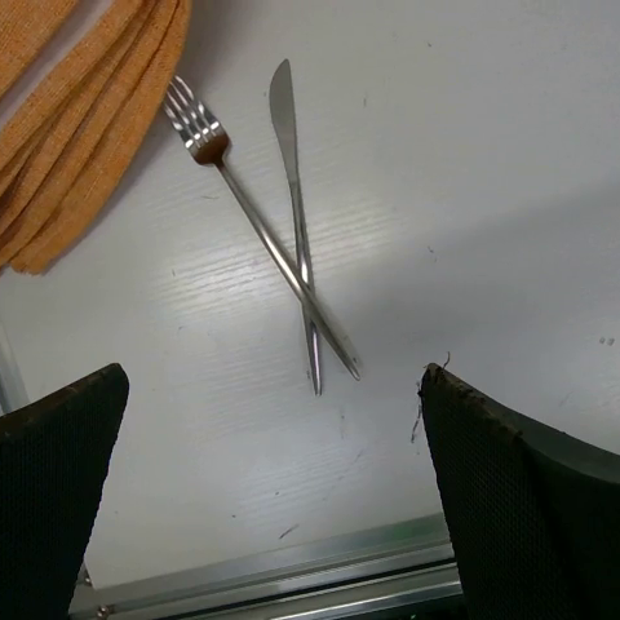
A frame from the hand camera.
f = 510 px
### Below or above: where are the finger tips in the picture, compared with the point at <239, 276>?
below

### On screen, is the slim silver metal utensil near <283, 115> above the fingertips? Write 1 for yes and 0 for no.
1

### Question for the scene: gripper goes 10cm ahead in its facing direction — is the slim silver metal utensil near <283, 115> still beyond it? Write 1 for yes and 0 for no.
1

